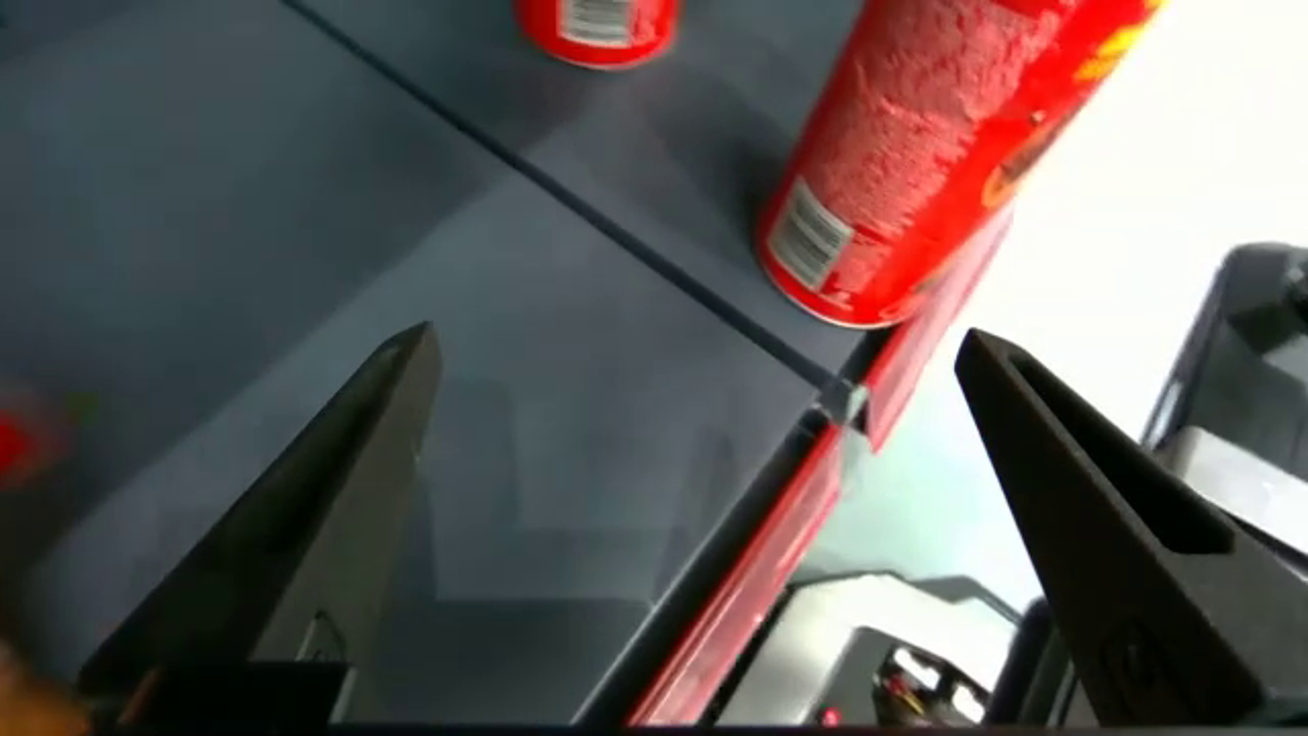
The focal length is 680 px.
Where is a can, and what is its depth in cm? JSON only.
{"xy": [965, 78], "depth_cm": 15.0}
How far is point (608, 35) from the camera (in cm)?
25.4
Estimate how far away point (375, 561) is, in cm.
9.6
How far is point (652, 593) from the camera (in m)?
0.184
